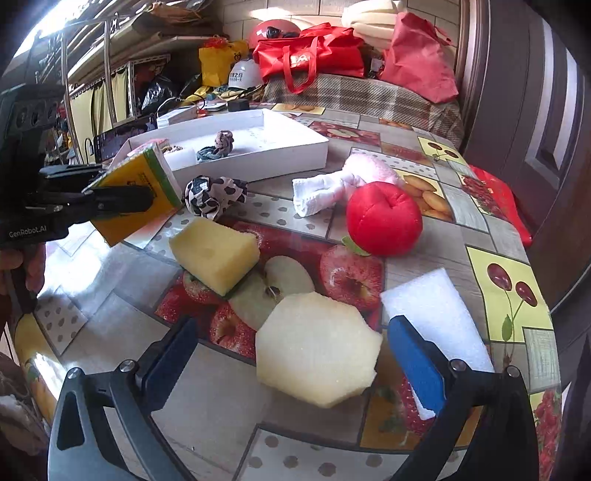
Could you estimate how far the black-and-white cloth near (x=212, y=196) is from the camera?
7.5 inches
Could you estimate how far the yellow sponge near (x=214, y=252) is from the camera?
5.8 inches
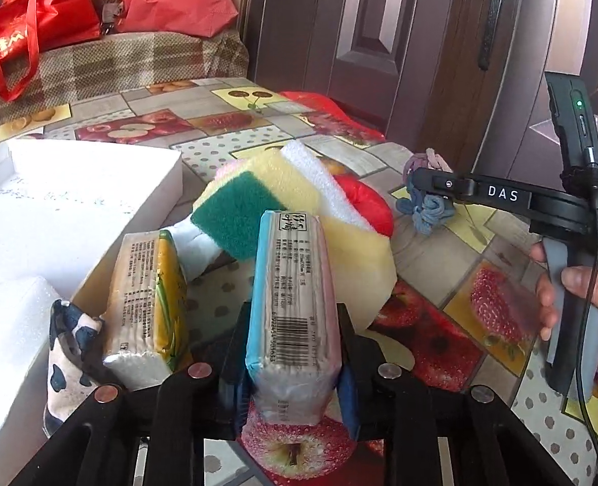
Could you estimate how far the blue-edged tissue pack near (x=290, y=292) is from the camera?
3.7 inches
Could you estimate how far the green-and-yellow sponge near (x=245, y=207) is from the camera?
5.6 inches
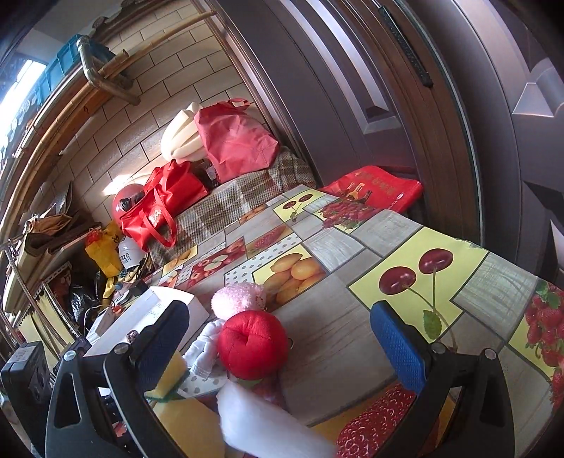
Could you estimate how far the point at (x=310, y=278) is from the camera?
10.8 inches
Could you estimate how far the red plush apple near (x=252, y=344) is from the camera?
6.5 inches
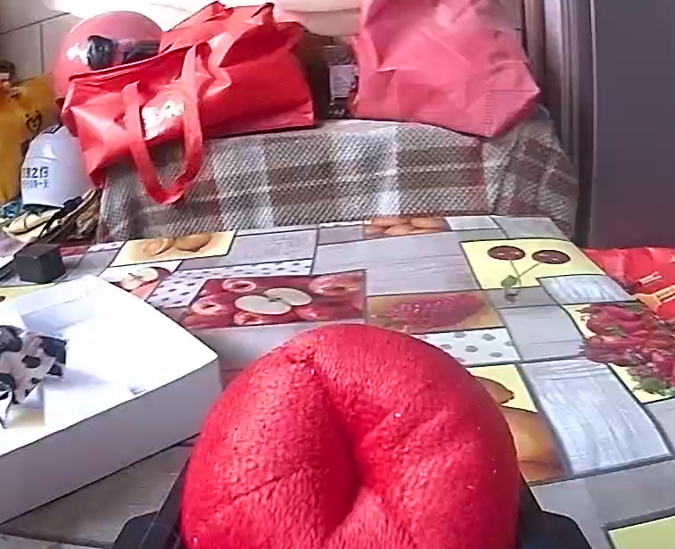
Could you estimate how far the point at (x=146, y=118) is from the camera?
30.9 inches
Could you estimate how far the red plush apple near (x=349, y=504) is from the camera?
3.2 inches
